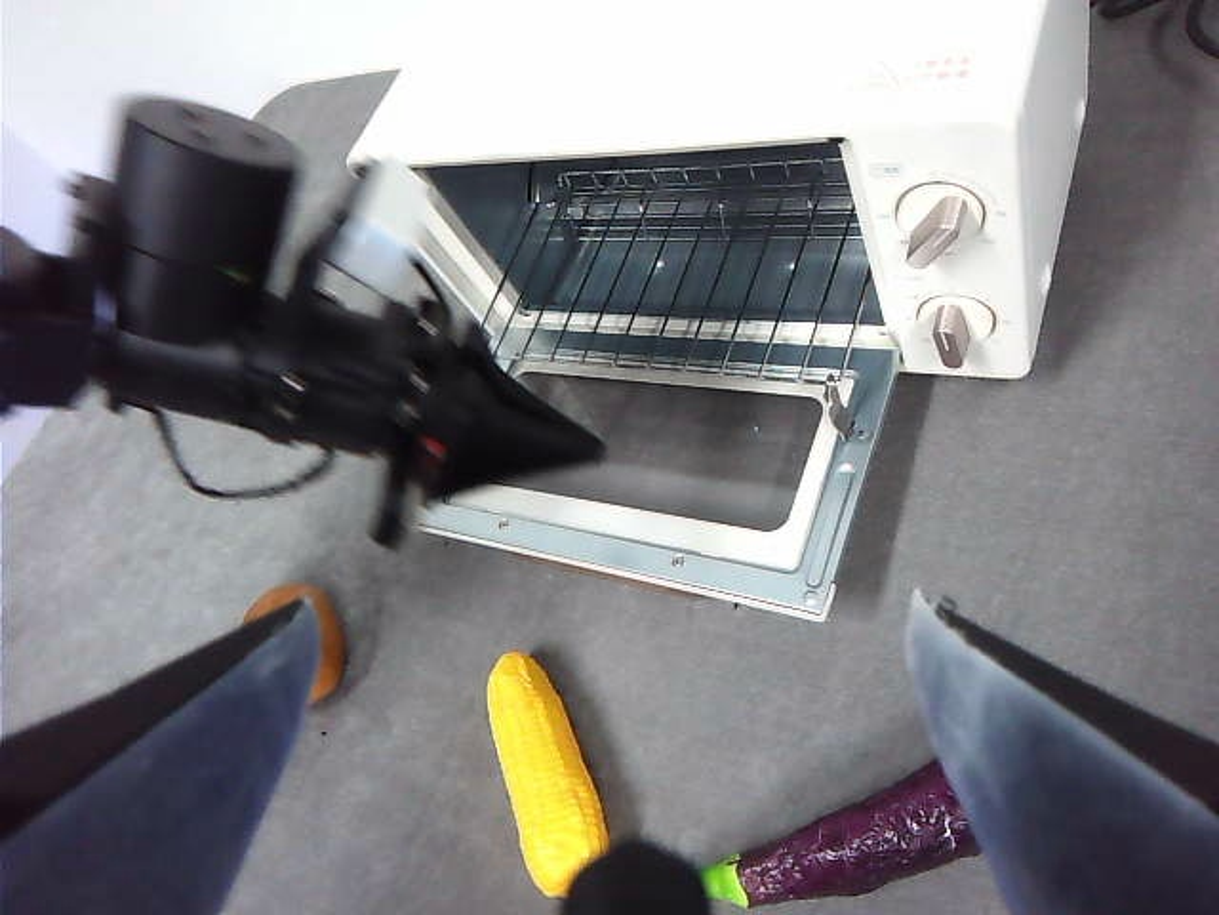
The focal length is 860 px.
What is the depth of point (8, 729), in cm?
67.2
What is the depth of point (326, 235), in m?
0.366
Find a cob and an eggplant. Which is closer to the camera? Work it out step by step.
Cob: pixel (553, 792), depth ≈ 43.5 cm
Eggplant: pixel (903, 830), depth ≈ 37.8 cm
Depths: 37.8 < 43.5
Closer to the camera: eggplant
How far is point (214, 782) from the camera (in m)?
0.099
